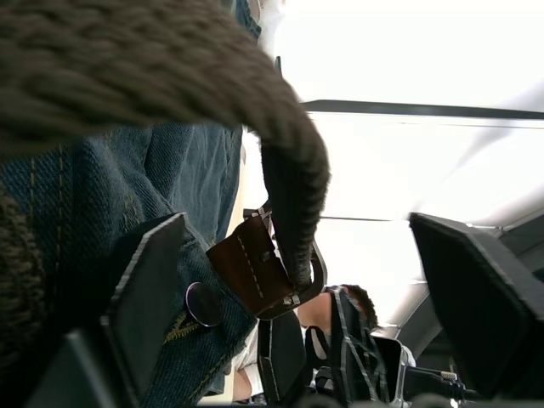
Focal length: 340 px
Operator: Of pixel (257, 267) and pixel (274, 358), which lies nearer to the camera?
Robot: pixel (257, 267)
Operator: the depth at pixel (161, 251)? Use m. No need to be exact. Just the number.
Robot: 0.08
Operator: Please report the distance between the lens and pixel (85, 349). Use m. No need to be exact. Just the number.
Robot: 0.06
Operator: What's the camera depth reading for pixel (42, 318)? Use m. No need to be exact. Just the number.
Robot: 0.07
